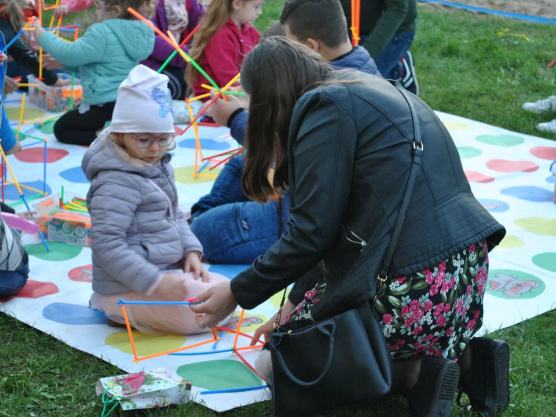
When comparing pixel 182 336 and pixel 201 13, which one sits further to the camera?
pixel 201 13

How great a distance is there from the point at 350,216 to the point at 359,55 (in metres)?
1.30

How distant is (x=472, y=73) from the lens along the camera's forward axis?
5.34 m

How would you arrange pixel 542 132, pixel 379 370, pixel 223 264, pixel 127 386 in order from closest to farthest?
pixel 379 370 → pixel 127 386 → pixel 223 264 → pixel 542 132

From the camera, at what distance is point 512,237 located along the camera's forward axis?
2874 mm

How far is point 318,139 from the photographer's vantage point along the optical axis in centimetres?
147

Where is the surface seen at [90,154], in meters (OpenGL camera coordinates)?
(-0.59, 0.17, -2.15)

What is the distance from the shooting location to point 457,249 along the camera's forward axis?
152cm

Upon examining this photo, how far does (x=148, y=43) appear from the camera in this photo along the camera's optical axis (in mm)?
3952

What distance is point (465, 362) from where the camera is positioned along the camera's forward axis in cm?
175

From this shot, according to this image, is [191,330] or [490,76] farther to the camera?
[490,76]

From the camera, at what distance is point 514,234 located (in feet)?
9.52

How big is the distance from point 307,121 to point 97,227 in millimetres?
857

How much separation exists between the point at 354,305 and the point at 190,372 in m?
0.67

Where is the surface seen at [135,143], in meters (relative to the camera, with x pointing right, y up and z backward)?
(-0.45, 0.20, -2.14)

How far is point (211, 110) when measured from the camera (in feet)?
8.95

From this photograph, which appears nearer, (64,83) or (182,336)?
(182,336)

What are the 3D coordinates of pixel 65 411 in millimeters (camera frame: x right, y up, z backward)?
(-553, -529, -1771)

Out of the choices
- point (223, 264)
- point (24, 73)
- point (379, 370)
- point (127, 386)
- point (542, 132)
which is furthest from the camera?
point (24, 73)

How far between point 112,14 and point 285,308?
8.25ft

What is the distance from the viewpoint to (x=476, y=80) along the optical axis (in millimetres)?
5159

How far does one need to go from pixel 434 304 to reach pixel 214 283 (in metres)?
0.96

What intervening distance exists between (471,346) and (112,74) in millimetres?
2899
